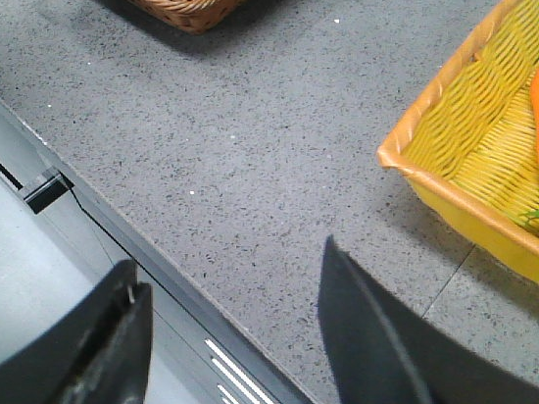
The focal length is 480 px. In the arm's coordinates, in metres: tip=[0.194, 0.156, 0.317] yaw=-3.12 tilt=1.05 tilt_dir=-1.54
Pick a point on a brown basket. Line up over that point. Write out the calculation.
Brown basket: pixel (191, 1)
Where the gripper would land: below the picture
Offset right in the picture ≈ -0.031 m
Offset up in the picture ≈ 0.314 m
Picture right, in the arm's axes = (cos(yaw), sin(yaw)) = (cos(-3.12), sin(-3.12)) = (-1.000, -0.022)
Picture up, in the arm's axes = (-sin(yaw), cos(yaw)) = (0.022, -1.000)
Move = offset right * picture right + offset up * picture up = -0.031 * (-1.000, -0.022) + 0.314 * (0.022, -1.000) = (0.038, -0.313) m
New position = tip + move = (0.194, 0.156) + (0.038, -0.313) = (0.232, -0.157) m
Distance to move = sqrt(0.038^2 + (-0.313)^2) = 0.315 m
Lined up before the move (within 0.02 m)? 0.315 >= 0.02, so no
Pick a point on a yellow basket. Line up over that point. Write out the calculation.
Yellow basket: pixel (462, 145)
Where the gripper would land: below the picture
Offset right in the picture ≈ 0.165 m
Offset up in the picture ≈ 0.181 m
Picture right, in the arm's axes = (cos(yaw), sin(yaw)) = (cos(-3.12), sin(-3.12)) = (-1.000, -0.022)
Picture up, in the arm's axes = (-sin(yaw), cos(yaw)) = (0.022, -1.000)
Move = offset right * picture right + offset up * picture up = 0.165 * (-1.000, -0.022) + 0.181 * (0.022, -1.000) = (-0.161, -0.185) m
New position = tip + move = (0.194, 0.156) + (-0.161, -0.185) = (0.033, -0.029) m
Distance to move = sqrt((-0.161)^2 + (-0.185)^2) = 0.245 m
Lined up before the move (within 0.02 m)? 0.245 >= 0.02, so no
